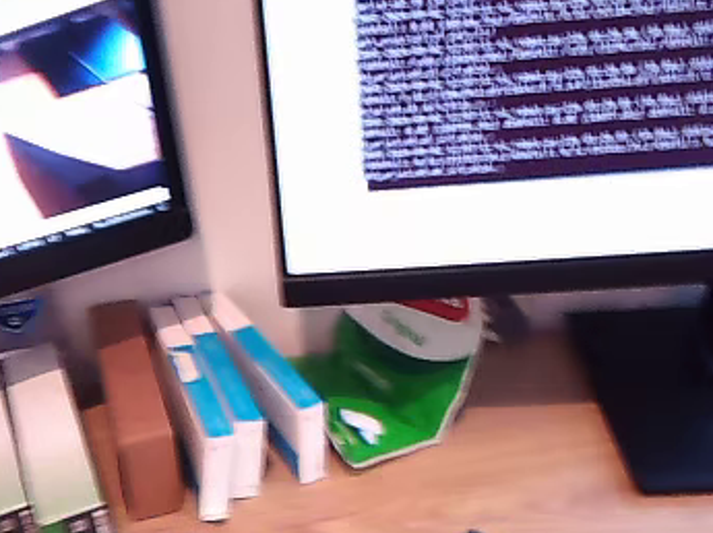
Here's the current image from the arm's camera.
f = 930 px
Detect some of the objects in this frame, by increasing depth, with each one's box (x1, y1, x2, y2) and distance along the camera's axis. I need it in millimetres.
- blue and white box: [151, 306, 234, 521]; 495 mm
- brown box: [89, 300, 184, 519]; 504 mm
- blue and white box: [203, 293, 329, 483]; 508 mm
- blue and white box: [172, 297, 267, 500]; 525 mm
- green plastic bag: [298, 300, 482, 469]; 581 mm

